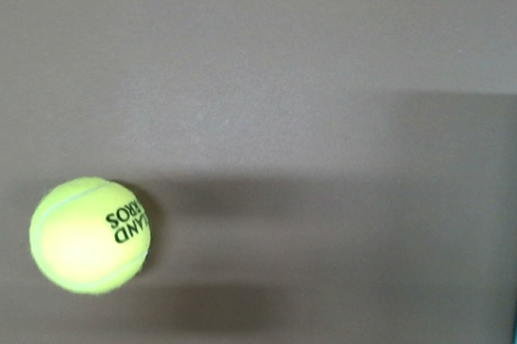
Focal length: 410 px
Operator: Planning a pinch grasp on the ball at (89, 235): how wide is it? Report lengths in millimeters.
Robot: That'd be about 62 millimeters.
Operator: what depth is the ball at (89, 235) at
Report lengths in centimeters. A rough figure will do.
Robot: 20 centimeters from the camera.
